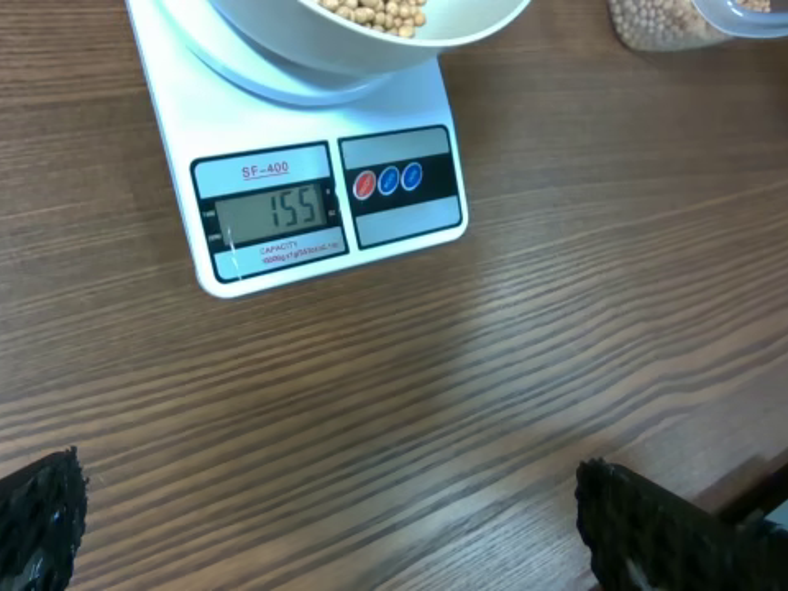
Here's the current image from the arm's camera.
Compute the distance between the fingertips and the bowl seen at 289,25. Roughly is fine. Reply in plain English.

Distance from the fingertips to the bowl seen at 289,25: 157 mm.

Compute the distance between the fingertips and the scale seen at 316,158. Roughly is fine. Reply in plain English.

Distance from the fingertips to the scale seen at 316,158: 187 mm.

